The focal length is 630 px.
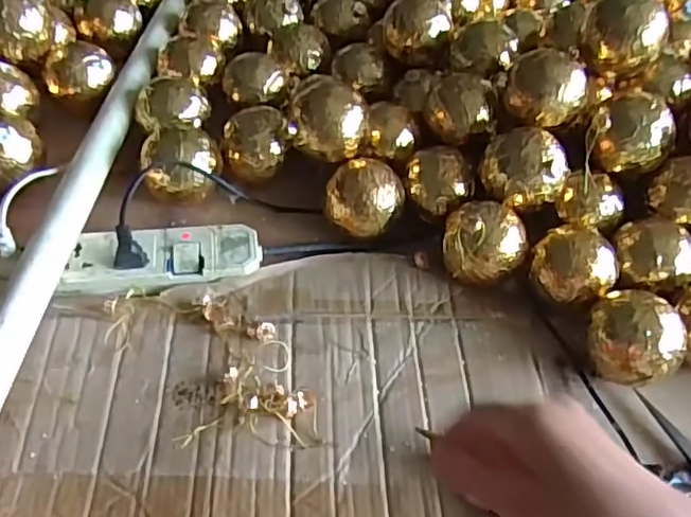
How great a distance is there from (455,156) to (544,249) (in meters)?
0.124

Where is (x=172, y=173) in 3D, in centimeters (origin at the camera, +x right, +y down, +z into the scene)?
(-15.5, -7.6, 56.8)

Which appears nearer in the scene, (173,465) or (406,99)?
(173,465)

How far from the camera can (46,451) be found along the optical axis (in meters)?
0.445

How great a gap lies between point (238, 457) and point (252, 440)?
0.051 ft

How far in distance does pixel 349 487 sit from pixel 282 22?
21.35 inches

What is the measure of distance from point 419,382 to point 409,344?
37mm

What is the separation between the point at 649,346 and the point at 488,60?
12.70 inches

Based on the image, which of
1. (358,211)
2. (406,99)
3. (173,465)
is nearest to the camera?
(173,465)

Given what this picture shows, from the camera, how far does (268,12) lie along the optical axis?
29.42 inches

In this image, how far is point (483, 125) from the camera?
60.2cm

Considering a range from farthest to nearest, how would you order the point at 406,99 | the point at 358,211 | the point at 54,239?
the point at 406,99 → the point at 358,211 → the point at 54,239

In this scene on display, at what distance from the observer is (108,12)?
2.392ft

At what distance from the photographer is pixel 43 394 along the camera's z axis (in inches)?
18.51

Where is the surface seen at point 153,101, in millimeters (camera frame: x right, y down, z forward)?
(-189, -155, 623)

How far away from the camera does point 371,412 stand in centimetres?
48.7

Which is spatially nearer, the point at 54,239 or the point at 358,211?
the point at 54,239

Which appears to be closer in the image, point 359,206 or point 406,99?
point 359,206

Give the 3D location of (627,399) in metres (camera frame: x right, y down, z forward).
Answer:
(0.229, 0.115, 0.515)

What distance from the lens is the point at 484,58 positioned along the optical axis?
639 millimetres

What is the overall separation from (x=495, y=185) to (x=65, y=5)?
55.2 centimetres

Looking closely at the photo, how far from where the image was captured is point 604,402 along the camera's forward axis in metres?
0.512

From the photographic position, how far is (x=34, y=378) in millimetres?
475
